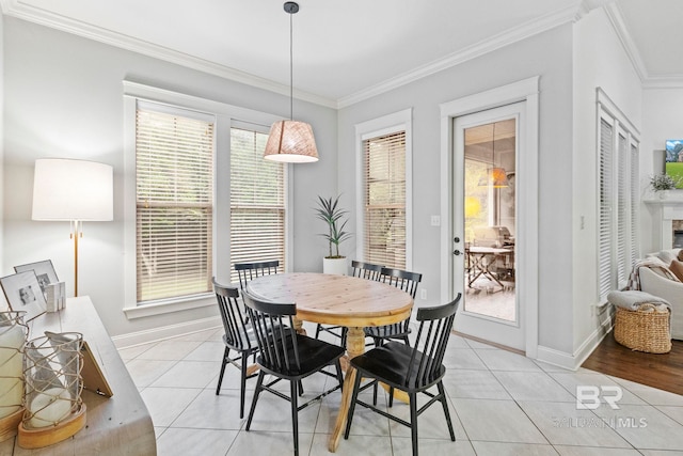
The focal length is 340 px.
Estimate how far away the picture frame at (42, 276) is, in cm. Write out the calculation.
Edges: (14, 272), (53, 263)
Real size ≈ 25.0 cm
Size in pixels = sqrt((53 - 14)^2 + (272 - 263)^2) = 40 px
Distance from the camera = focal length * real size / size in pixels = 340 * 25.0 / 40 = 212.5 cm
